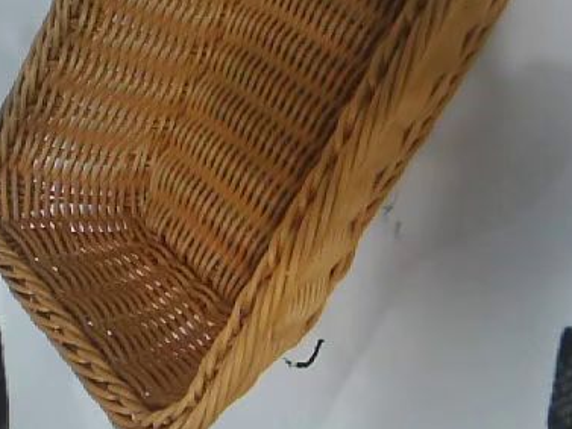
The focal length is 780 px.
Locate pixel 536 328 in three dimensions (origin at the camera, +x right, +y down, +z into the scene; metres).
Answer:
(0.097, 0.044, 0.312)

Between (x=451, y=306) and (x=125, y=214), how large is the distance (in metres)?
0.181

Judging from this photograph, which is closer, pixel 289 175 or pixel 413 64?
pixel 413 64

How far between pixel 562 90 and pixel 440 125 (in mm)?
51

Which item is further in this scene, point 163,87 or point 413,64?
point 163,87

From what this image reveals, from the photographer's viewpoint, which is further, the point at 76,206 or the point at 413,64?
the point at 76,206

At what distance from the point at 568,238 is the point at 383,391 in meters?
0.103

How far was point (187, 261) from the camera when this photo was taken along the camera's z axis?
1.321ft

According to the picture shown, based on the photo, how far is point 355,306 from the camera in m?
0.357

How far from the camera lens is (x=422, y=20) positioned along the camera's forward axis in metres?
0.250

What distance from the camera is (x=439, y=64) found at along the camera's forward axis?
28.1 centimetres

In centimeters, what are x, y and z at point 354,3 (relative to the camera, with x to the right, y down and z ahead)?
(3.1, -9.8, 36.0)

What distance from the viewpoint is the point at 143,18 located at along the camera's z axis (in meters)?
0.370

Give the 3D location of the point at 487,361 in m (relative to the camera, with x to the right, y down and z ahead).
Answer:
(0.080, 0.058, 0.322)

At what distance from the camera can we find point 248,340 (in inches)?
11.38

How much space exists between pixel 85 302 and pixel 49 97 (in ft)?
0.314

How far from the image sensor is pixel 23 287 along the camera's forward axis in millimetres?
350

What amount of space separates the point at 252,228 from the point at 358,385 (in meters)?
0.089

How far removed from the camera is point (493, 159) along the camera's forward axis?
1.065 feet

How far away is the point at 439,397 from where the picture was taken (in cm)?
33.3

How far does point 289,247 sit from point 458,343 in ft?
0.319
